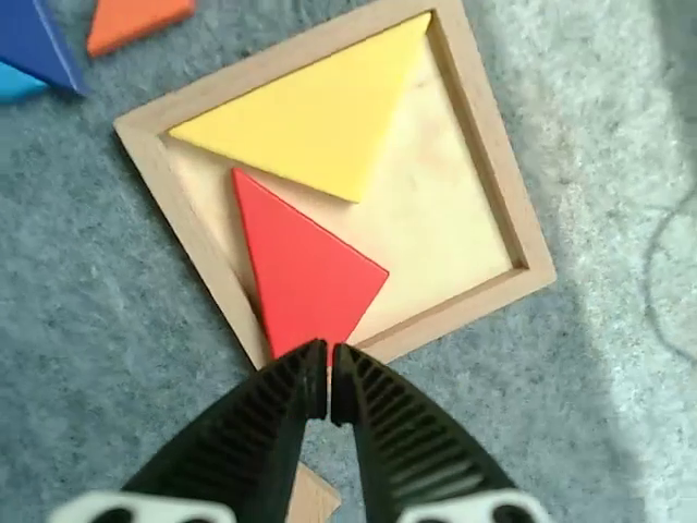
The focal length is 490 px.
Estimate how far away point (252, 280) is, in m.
0.183
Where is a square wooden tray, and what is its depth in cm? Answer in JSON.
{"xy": [501, 163], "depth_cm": 18.0}
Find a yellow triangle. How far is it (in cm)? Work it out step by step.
Position in the image: (317, 121)
Edge pixels: (297, 70), (357, 202)
Size in pixels = √((357 - 297)² + (202 - 70)²) = 145 px
Physical size ≈ 4.8 cm
Distance = focal length × physical size / size in pixels = 490 × 4.8 / 145 = 16.2 cm
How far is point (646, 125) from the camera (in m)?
0.195
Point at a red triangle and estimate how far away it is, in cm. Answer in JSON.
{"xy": [302, 274], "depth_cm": 17.8}
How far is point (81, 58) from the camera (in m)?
0.160
